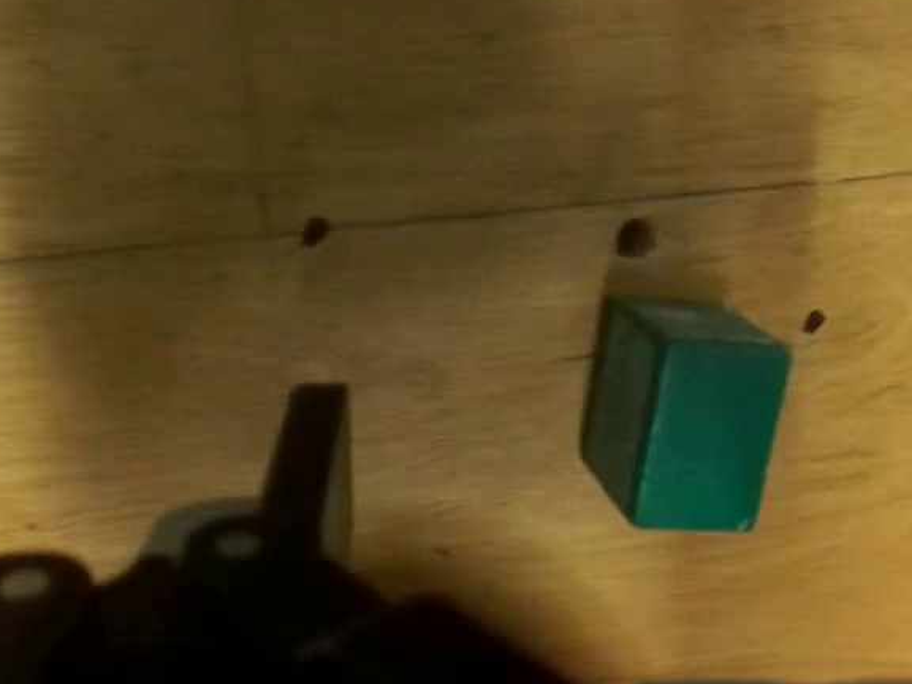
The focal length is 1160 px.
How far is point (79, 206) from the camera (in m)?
0.229
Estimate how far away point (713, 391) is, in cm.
22.8
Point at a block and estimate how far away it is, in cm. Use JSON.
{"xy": [708, 434], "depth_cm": 23.0}
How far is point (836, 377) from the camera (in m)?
0.268
